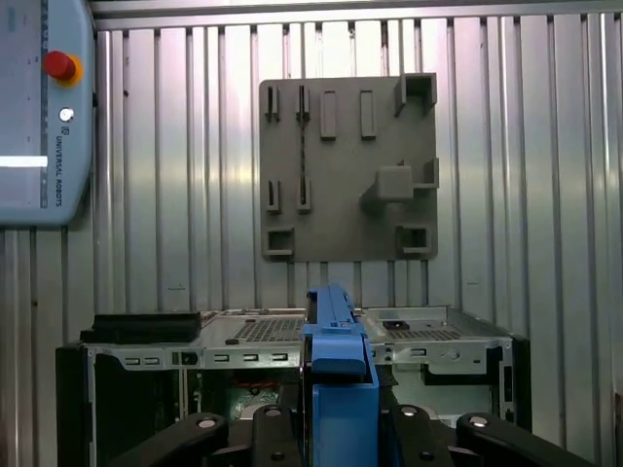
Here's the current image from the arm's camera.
**Let me know the depth of the pendant at <44, 108>. Report lengths in centimetres. Use a full sentence.**
Relative to the camera, the pendant at <44, 108> sits at a depth of 43.5 centimetres.

**Quick one: depth of the grey fixture plate at <346, 165>? Report lengths in centimetres. Use a full sentence.**
The grey fixture plate at <346, 165> appears at a camera distance of 45.3 centimetres.

**Tell me the distance from the camera to the point at <65, 449>. Report lengths in centimetres. Tell me briefly.**
The point at <65, 449> is at a depth of 29.1 centimetres.

**does the point at <148, 87> sit further than 100 centimetres away from the lens
Answer yes or no.**
no

**Can you measure the pendant at <44, 108> to the grey fixture plate at <346, 165>? Report lengths in centimetres. Use a full sentence.**
The straight-line distance between the pendant at <44, 108> and the grey fixture plate at <346, 165> is 35.2 centimetres.

**Find the real distance, not the image one, between the point at <340, 172> and the point at <295, 182>. Report lengths in centimetres. Use a full sentence.**
The point at <340, 172> and the point at <295, 182> are 5.4 centimetres apart.

